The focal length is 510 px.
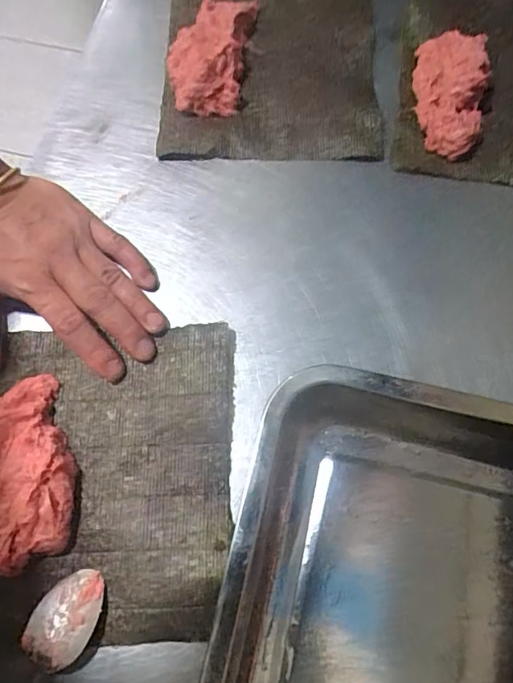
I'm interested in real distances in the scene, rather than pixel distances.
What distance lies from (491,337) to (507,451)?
0.294 feet

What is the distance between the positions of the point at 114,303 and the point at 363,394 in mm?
180

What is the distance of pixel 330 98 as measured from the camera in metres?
0.440

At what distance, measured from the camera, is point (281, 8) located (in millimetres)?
457

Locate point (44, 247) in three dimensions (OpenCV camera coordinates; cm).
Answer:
(-14.4, -6.4, 34.5)

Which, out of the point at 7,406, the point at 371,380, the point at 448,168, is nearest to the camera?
the point at 371,380

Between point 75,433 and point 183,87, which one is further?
point 183,87

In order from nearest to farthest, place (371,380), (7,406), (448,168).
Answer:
(371,380) < (7,406) < (448,168)

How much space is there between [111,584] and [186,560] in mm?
50

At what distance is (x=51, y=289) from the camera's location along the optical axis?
343mm

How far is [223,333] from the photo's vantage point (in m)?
0.361

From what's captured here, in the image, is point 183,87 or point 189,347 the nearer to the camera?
point 189,347

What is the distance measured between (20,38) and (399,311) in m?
1.569

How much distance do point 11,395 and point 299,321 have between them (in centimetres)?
20.5

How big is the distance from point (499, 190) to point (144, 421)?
331mm

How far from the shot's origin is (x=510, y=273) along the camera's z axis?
38.3 cm

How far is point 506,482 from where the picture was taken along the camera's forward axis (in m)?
0.328

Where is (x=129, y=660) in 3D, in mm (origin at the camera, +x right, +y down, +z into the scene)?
(-77, 192, 305)

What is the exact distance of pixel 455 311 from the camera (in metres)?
0.371

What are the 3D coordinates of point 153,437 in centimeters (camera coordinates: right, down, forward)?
(-7.0, 6.5, 34.6)

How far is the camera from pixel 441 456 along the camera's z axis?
330 mm

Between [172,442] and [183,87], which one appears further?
[183,87]

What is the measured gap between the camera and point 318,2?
46.2 centimetres
